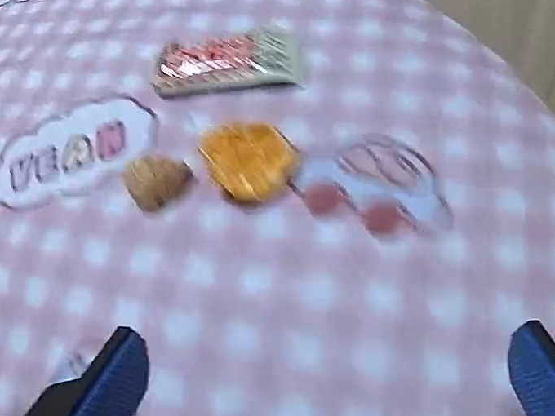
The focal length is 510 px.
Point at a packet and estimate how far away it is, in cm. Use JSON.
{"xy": [233, 62], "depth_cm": 24.0}
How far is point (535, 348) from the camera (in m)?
0.098
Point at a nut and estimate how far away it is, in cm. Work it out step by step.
Pixel: (155, 181)
Opposite edges: (129, 195), (183, 162)
Size in the image = √((183 − 129)² + (195 − 162)²) = 63 px
Physical size ≈ 2.9 cm
Distance = focal length × physical size / size in the image = 510 × 2.9 / 63 = 23.5 cm
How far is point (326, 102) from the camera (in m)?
0.236
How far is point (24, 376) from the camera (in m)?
0.169
